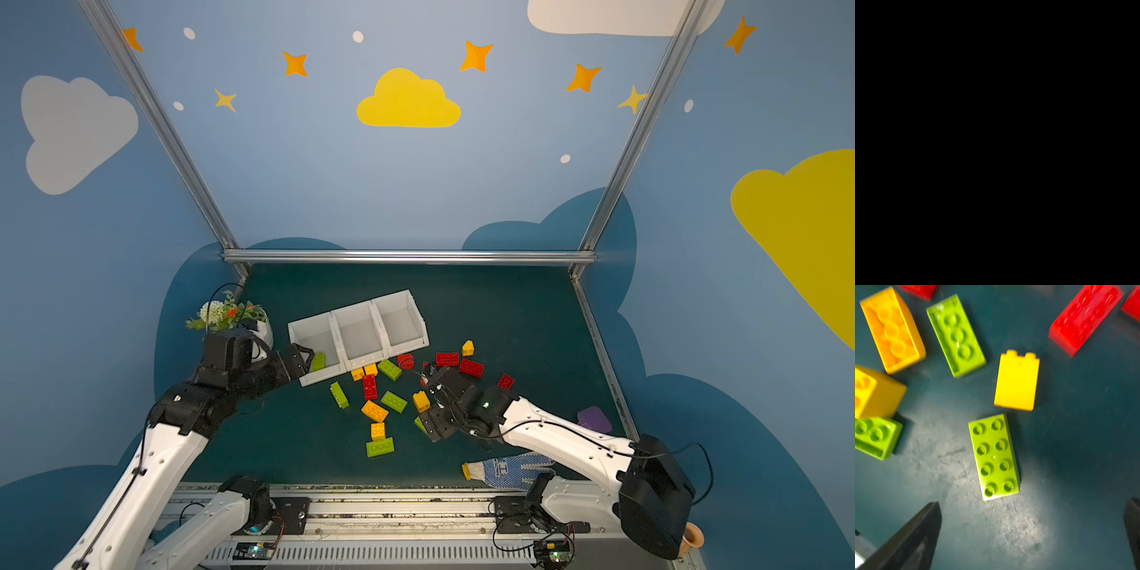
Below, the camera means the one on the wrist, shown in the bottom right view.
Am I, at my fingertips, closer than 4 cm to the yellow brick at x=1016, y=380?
No.

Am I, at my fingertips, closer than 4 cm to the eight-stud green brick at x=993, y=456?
No.

